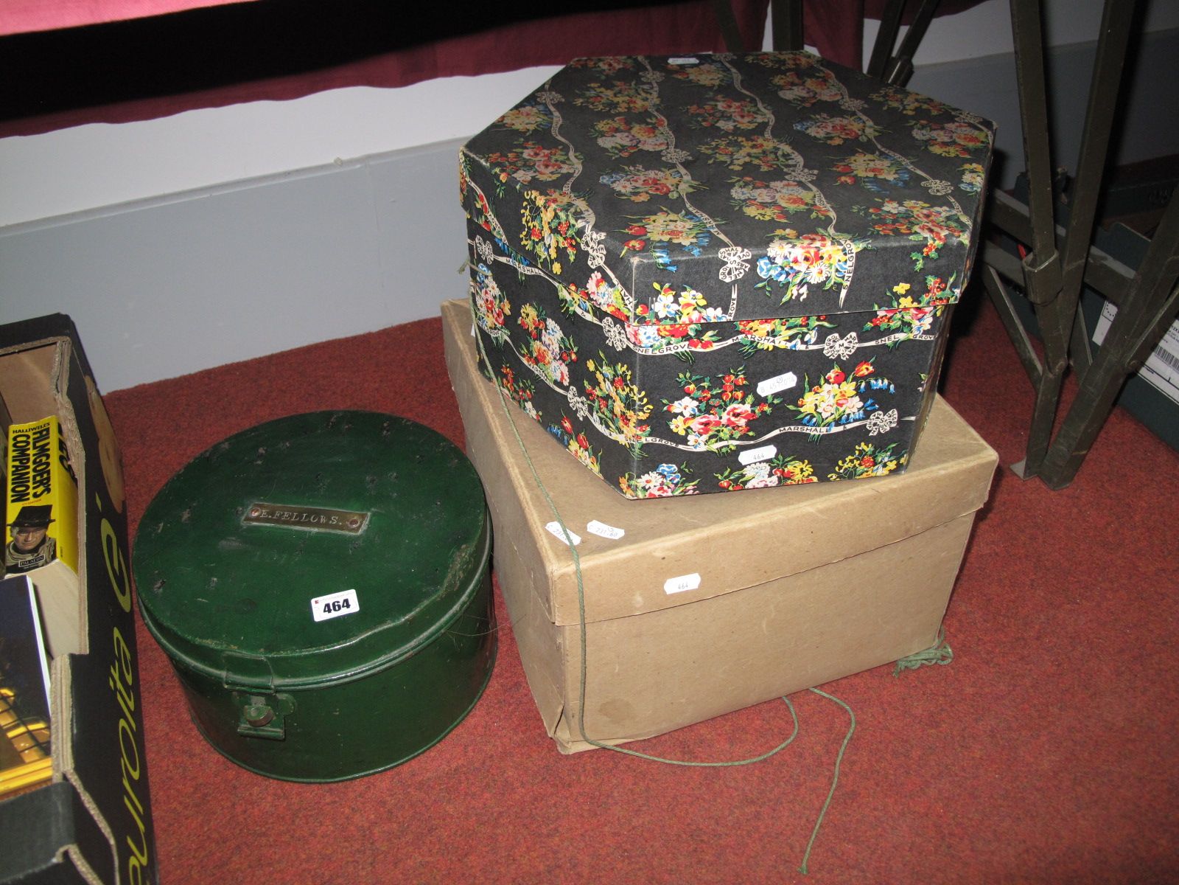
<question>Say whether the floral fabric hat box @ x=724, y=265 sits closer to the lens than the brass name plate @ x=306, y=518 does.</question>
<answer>Yep.</answer>
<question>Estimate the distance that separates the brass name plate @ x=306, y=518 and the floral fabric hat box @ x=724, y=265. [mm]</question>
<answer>443 millimeters.</answer>
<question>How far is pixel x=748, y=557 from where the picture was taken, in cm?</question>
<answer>118.4 centimeters.</answer>
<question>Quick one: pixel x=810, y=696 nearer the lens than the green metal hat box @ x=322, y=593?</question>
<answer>Nope.</answer>
